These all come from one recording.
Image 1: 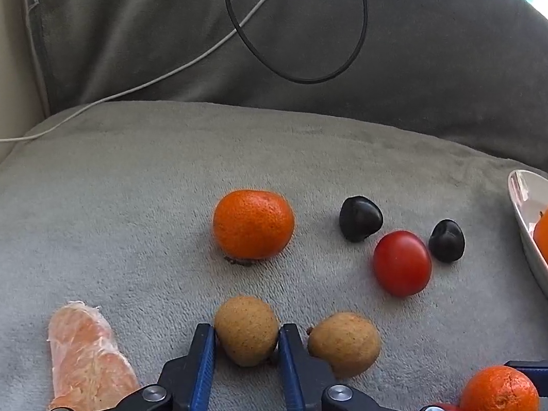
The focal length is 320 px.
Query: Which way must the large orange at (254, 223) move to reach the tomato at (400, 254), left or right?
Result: Right.
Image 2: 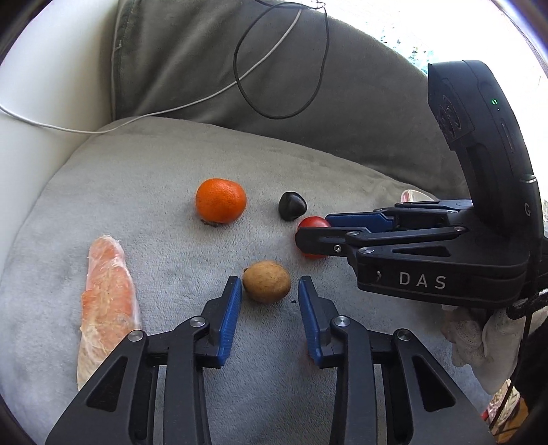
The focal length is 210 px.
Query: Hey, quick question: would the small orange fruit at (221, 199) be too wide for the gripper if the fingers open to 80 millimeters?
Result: No.
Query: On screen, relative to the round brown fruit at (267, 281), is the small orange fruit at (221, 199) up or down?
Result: Up.
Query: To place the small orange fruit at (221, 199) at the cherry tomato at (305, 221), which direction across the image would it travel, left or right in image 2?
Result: Right.
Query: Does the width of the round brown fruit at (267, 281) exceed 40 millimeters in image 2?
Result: No.
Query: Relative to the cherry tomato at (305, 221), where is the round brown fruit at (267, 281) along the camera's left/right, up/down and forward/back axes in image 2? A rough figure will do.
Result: Left 28 millimeters, down 34 millimeters and back 43 millimeters.
